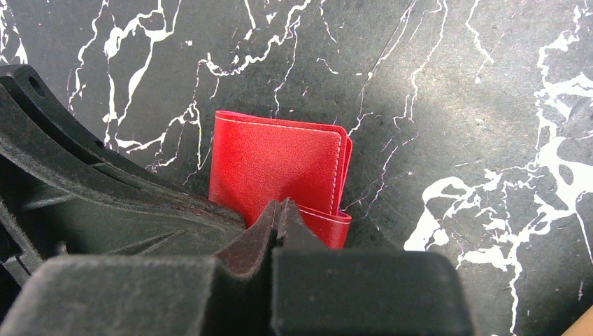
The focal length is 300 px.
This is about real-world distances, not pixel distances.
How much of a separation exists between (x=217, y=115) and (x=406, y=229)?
11.5 centimetres

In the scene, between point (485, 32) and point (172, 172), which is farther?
point (172, 172)

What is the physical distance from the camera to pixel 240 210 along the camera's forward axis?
6.52 inches

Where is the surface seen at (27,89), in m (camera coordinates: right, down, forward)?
(-0.100, -0.030, 0.111)

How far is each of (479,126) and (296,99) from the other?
8.9 cm

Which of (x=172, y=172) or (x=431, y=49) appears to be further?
(x=172, y=172)

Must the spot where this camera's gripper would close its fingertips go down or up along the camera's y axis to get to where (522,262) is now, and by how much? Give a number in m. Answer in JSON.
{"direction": "down", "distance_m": 0.026}

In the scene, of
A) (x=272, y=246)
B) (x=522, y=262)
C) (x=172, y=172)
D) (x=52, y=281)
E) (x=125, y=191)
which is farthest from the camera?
(x=172, y=172)

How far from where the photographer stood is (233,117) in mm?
154

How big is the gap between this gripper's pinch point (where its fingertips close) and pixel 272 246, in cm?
6.2

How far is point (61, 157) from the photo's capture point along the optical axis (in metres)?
0.105

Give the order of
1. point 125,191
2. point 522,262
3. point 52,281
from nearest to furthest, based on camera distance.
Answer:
point 52,281 < point 125,191 < point 522,262

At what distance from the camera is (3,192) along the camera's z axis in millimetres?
94

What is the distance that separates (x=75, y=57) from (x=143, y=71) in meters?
0.058

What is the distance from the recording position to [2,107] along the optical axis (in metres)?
0.092

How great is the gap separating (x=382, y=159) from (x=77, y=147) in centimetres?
13.6

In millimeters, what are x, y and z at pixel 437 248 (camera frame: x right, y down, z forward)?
(72, 40, 154)

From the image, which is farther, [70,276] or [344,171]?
[344,171]

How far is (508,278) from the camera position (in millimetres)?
146

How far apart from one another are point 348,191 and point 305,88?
0.194 feet

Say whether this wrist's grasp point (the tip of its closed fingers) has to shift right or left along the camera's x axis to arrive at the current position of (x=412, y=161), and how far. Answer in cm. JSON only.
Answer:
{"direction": "right", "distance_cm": 6.5}

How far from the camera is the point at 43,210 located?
0.108m

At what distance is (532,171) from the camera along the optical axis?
0.135m

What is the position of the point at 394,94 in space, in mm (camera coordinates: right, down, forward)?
(47, -38, 148)

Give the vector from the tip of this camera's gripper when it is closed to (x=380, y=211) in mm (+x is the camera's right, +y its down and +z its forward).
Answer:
(52, 4, 10)

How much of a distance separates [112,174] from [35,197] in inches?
1.10

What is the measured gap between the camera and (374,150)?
155 millimetres
